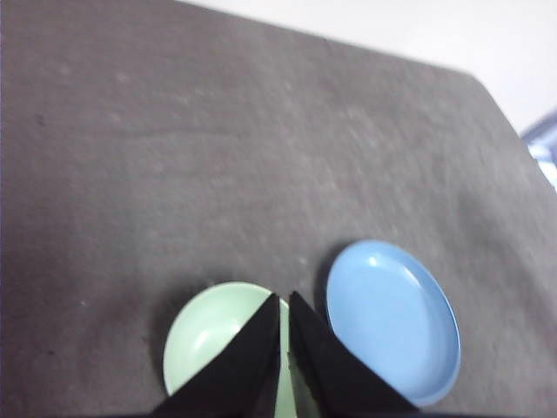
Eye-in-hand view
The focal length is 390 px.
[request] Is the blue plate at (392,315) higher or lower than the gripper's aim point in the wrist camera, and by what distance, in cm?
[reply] 23.5 cm down
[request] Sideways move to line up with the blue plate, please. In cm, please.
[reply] 13.6 cm right
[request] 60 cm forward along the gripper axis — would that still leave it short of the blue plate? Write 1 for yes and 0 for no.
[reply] 0
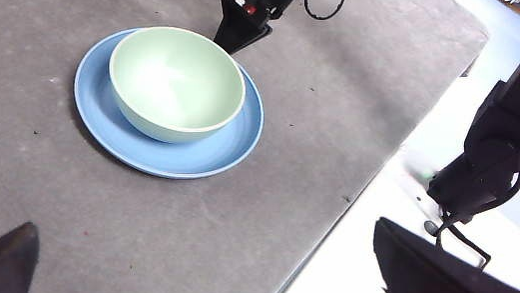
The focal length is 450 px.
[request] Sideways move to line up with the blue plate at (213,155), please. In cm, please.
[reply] 0.4 cm right
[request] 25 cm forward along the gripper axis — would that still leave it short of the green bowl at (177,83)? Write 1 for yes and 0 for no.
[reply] 1
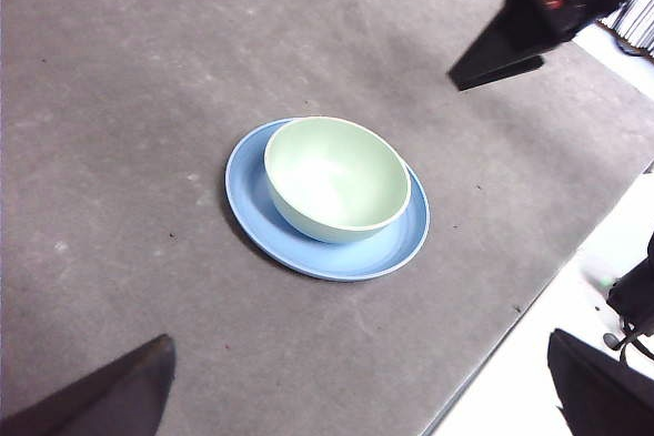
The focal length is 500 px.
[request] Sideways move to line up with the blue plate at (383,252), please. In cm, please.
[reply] 1.8 cm right
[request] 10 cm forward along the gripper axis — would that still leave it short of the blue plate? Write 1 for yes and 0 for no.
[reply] 1
